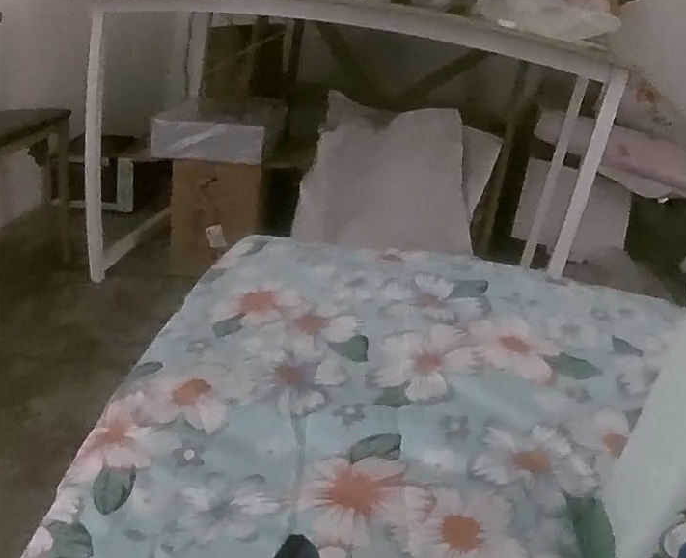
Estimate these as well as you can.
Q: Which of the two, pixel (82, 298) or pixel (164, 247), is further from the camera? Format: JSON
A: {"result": "pixel (164, 247)"}
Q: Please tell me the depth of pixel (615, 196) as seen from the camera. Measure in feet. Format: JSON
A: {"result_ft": 6.0}
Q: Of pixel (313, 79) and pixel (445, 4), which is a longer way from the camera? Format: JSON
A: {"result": "pixel (313, 79)"}
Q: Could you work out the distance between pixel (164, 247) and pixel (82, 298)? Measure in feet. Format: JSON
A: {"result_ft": 1.1}
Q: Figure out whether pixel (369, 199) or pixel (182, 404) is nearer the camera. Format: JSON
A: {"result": "pixel (182, 404)"}
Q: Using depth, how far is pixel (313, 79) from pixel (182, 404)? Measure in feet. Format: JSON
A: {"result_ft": 6.5}
